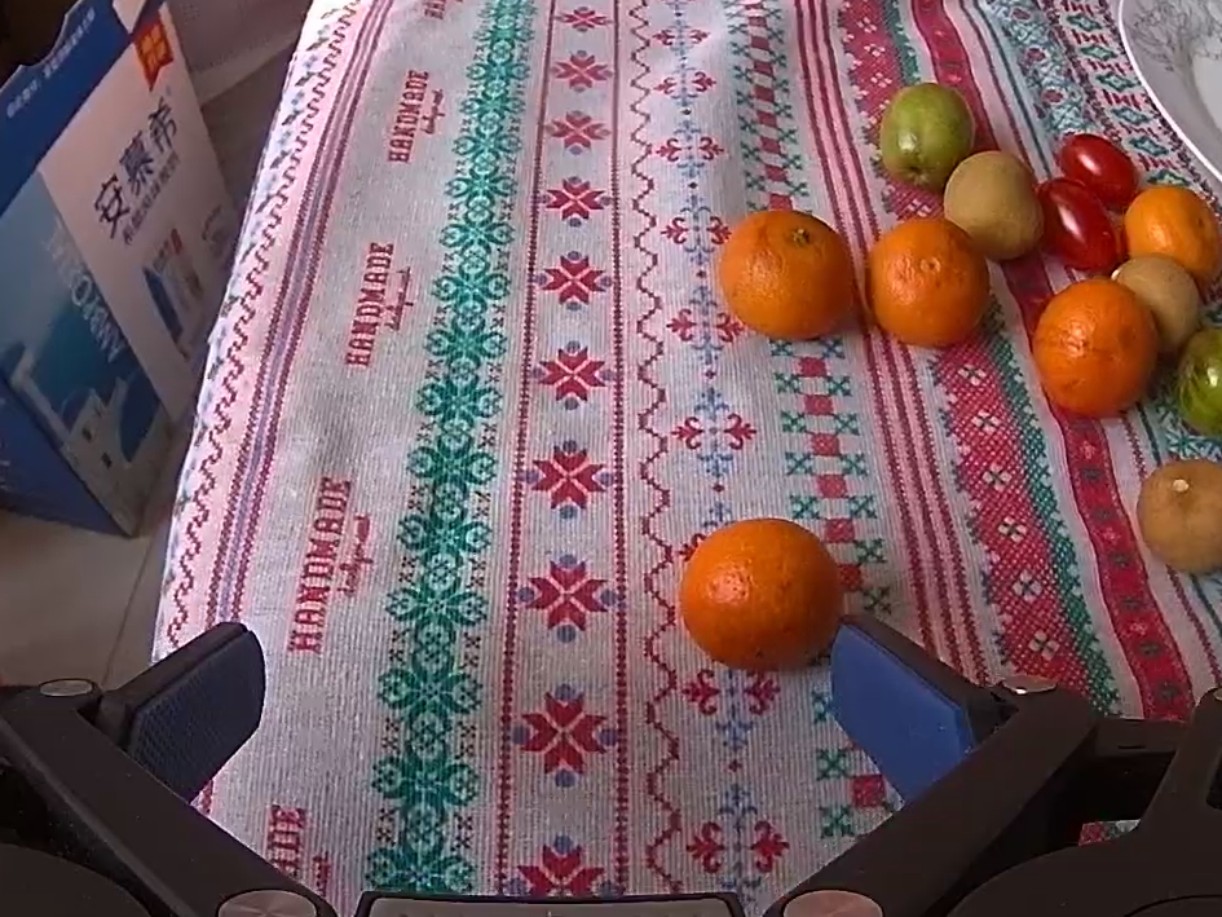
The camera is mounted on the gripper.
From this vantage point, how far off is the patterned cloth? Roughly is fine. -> 10 inches
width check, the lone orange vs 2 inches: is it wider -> No
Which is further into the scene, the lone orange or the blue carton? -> The blue carton
